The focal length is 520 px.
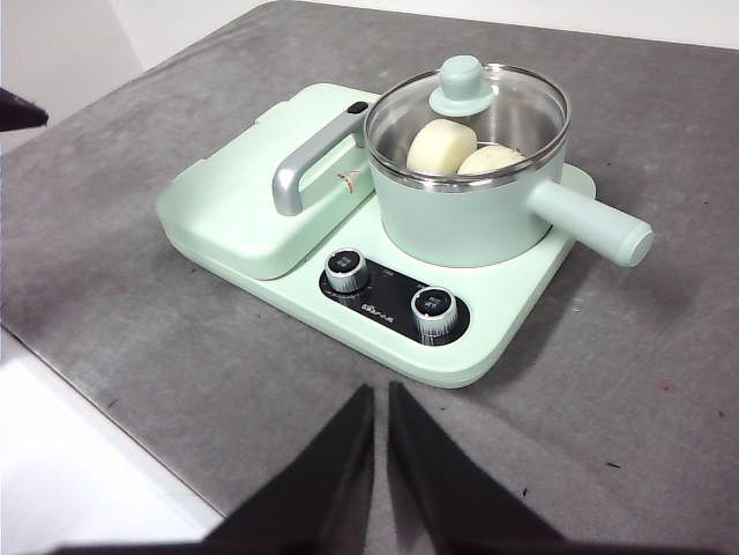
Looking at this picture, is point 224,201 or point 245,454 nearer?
point 245,454

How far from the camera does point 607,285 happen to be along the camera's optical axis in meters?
0.452

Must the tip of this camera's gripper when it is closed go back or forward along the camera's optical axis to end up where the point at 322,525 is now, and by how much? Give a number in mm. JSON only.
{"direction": "back", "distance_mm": 54}

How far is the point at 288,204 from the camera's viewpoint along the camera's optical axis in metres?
0.438

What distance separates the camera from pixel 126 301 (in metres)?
0.537

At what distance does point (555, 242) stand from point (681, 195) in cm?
18.1

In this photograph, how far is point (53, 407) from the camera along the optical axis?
46.0cm

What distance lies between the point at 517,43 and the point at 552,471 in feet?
2.102

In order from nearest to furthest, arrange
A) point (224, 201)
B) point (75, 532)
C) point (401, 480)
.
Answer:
point (401, 480), point (75, 532), point (224, 201)

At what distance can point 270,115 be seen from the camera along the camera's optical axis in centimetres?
57.4

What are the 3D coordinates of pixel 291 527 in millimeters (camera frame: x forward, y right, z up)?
(69, -12, -33)

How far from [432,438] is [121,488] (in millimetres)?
389

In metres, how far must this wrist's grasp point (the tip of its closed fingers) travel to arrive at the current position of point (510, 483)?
0.270

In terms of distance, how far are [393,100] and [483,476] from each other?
1.315 feet

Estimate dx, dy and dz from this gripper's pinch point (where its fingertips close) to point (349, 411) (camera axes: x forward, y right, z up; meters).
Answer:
(-0.019, -0.007, 0.003)

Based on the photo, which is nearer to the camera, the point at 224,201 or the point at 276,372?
the point at 276,372

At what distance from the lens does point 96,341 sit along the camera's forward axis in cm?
50.5

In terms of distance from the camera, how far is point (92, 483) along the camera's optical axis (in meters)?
0.404

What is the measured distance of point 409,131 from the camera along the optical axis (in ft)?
1.453

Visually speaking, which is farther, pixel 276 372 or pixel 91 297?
pixel 91 297

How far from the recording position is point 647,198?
514 millimetres

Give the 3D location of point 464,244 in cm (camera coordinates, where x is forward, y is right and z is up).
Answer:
(39.9, 6.6, 2.4)

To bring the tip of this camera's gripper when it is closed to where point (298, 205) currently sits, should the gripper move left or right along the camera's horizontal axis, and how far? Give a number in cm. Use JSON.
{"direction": "left", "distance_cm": 6.9}

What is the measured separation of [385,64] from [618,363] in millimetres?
586

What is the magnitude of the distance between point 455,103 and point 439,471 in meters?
0.343

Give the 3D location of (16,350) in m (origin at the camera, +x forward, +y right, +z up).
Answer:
(0.515, -0.357, -0.074)

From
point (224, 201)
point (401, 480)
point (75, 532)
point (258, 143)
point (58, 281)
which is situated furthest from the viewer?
point (58, 281)
